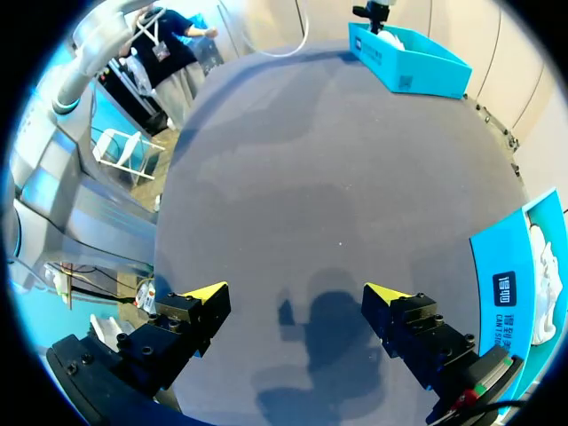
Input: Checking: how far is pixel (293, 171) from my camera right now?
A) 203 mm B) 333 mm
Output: B)
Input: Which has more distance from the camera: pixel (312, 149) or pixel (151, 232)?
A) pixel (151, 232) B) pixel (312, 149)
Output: A)
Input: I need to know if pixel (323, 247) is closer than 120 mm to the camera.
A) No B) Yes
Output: A)
